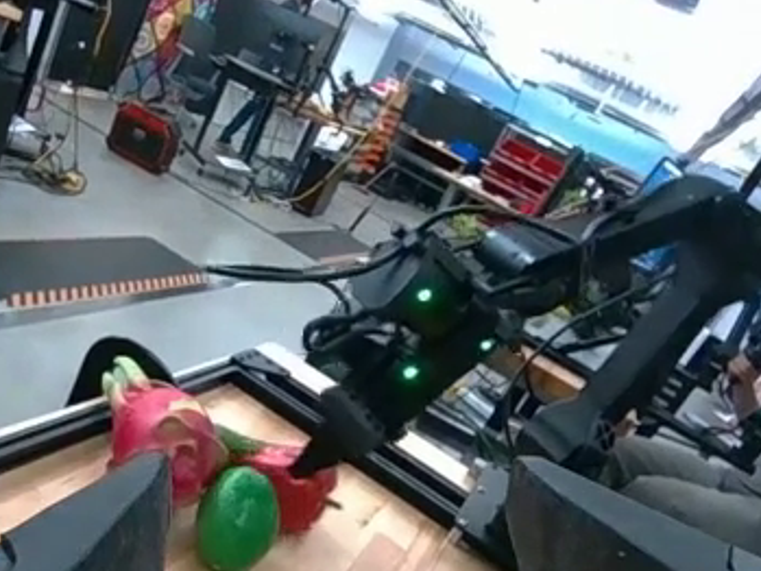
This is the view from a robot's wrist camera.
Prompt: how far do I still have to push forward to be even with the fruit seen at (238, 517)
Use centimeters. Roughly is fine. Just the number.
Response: 37

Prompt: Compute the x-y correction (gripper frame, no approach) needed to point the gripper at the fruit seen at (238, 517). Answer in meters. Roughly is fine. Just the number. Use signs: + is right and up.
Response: [-0.05, -0.24]

